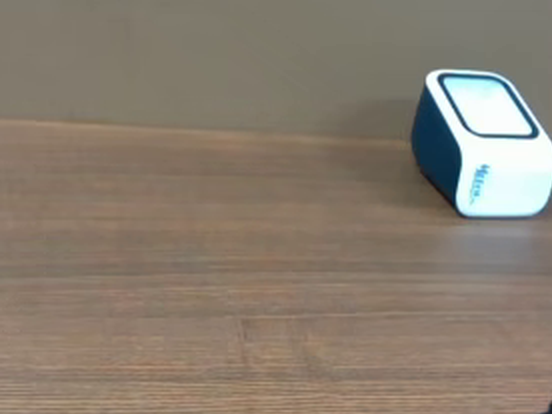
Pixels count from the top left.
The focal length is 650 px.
[request] From where the camera stands, is the spot at (429, 59) or the scanner near (487, 145) closer?
[reply] The scanner near (487, 145)
[request] Depth reading at the spot at (319, 287) in centimeters? Roughly is fine. Spell it out.
[reply] Forty-three centimetres
[request] Is the spot at (335, 301) or is the spot at (59, 325) the farther one from the camera?
[reply] The spot at (335, 301)
[request] In terms of distance from the camera, does the spot at (51, 111) exceed the spot at (491, 355)? (Y/N)
[reply] Y
[request] Length of the straight line joining the scanner near (487, 145) and the spot at (429, 59) in centimeters? Roughly is fine. Spell it out.
[reply] Fourteen centimetres
[request] Estimate how far from the lens the spot at (287, 249) is. Measure in centimeters. Roughly is fine. Spell it out.
[reply] Forty-seven centimetres
